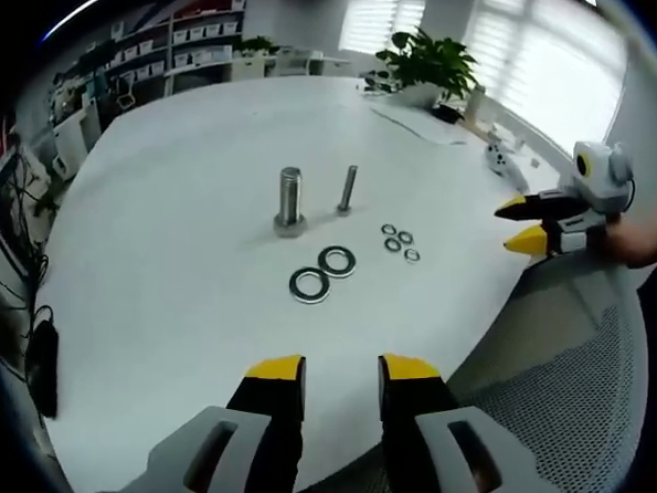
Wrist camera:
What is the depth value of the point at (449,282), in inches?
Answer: about 8.9 in
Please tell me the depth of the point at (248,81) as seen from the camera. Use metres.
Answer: about 0.783 m
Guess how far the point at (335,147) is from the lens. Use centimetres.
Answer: about 38.5 cm
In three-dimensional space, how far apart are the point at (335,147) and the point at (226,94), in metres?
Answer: about 0.546 m
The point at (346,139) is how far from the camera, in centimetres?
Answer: about 41.3 cm
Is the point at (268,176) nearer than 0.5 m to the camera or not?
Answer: yes
